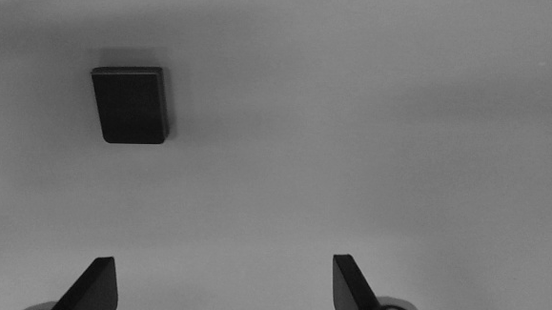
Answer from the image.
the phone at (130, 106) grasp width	73 millimetres
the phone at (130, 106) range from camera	385 millimetres
